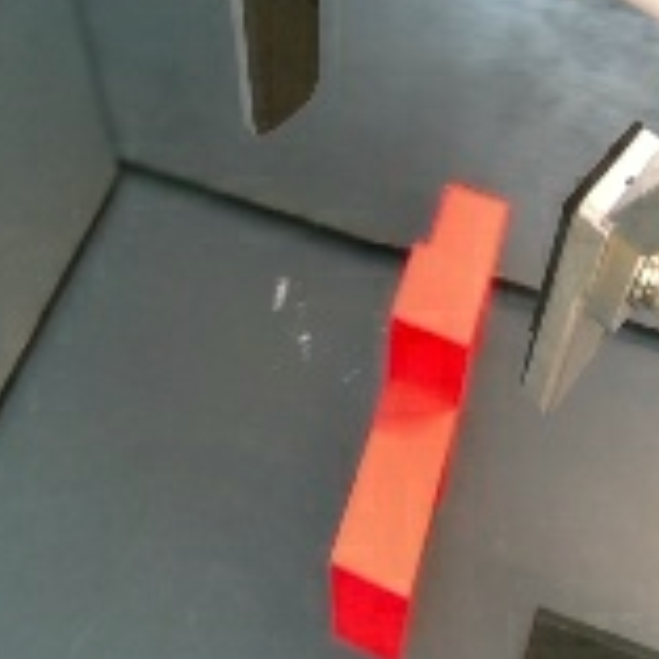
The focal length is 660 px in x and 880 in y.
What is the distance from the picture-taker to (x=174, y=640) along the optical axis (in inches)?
11.49

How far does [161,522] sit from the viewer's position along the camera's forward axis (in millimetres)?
317

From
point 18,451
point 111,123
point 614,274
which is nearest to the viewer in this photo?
point 614,274

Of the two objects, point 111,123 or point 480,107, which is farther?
point 111,123

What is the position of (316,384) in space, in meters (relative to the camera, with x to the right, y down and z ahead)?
(-0.006, 0.022, 0.351)

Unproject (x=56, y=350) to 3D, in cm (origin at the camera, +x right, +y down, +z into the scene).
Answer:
(-14.8, 0.9, 36.4)

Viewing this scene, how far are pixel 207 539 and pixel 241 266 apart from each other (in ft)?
0.42

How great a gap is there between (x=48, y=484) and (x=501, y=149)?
0.27m

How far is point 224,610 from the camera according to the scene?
298mm

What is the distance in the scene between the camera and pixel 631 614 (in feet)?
0.95

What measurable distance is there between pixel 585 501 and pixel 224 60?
0.27 meters

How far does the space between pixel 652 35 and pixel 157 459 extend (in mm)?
303

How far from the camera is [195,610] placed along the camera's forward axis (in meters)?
0.30

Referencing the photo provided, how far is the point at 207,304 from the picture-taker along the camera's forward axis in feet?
1.23

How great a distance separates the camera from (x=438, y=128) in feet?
1.21

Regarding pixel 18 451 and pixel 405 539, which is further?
pixel 18 451

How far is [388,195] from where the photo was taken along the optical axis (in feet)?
1.24

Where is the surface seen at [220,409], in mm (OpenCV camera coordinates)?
(-56, 31, 345)

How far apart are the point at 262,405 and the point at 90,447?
3.45 inches

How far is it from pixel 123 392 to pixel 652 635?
0.897ft

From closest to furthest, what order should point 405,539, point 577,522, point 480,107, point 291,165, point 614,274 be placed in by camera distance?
point 614,274 < point 405,539 < point 577,522 < point 480,107 < point 291,165

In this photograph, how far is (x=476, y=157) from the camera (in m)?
0.36
